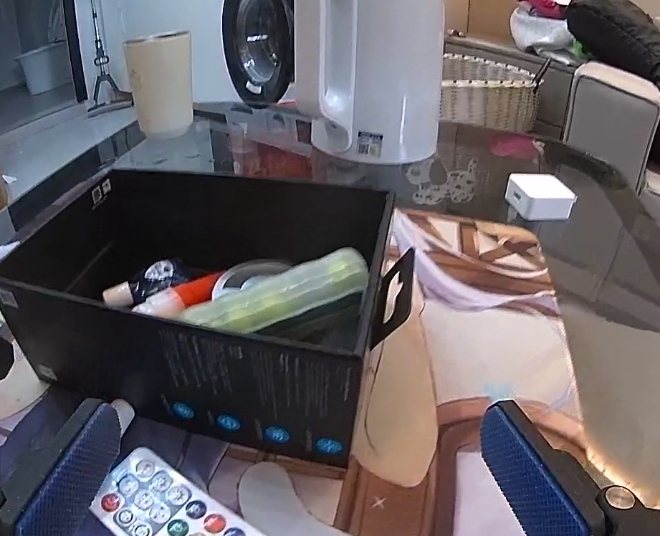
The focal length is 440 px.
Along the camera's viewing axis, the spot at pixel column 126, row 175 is 0.247 meters out.
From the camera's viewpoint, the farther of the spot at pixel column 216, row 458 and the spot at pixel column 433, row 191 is the spot at pixel column 433, row 191.
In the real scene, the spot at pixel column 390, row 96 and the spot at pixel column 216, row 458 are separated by 0.360 meters, point to point.
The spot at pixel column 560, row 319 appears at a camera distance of 0.255 meters.
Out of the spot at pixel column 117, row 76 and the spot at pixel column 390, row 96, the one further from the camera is the spot at pixel column 117, row 76.
